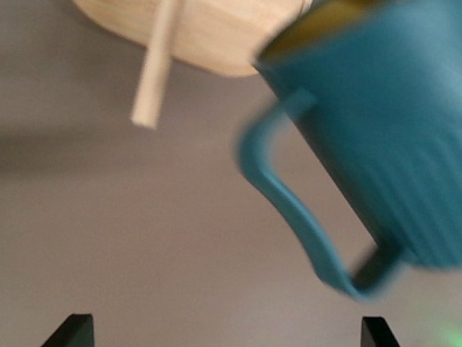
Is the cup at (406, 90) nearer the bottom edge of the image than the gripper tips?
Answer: no
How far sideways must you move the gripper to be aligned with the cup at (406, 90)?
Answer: 55 mm right
